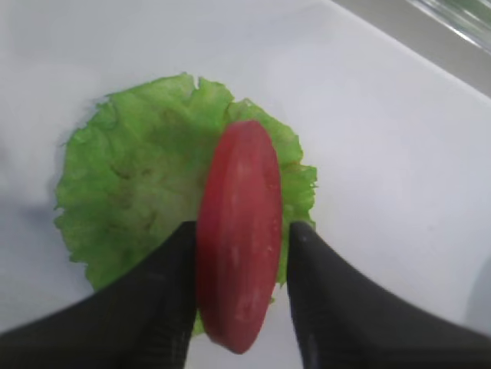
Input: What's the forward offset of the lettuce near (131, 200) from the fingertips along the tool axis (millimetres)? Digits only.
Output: 50
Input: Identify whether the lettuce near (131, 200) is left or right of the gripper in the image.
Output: left
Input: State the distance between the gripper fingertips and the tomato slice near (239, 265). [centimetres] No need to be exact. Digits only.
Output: 2
